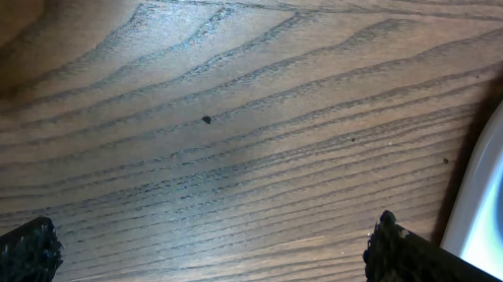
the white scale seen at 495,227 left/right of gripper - Right.
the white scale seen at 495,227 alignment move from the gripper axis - Right 169mm, down 75mm.
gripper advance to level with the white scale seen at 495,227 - 81mm.
